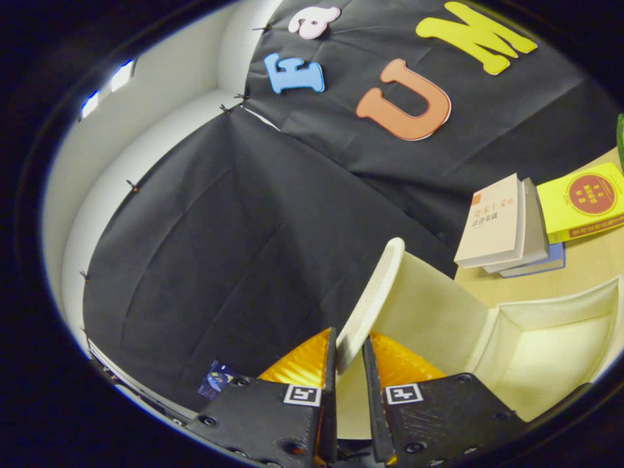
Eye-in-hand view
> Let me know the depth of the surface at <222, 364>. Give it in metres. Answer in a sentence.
The distance between the lens and the surface at <222, 364> is 0.688m.
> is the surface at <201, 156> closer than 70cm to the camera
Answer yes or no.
no
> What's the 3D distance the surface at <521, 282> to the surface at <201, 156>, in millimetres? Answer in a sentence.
In the real scene, the surface at <521, 282> and the surface at <201, 156> are separated by 1448mm, point to point.
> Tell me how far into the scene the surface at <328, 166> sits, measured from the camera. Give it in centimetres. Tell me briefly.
The depth of the surface at <328, 166> is 93.6cm.
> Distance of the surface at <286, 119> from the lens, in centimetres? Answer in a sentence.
Along the camera's viewing axis, the surface at <286, 119> is 97.0cm out.
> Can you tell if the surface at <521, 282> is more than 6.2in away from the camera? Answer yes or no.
yes
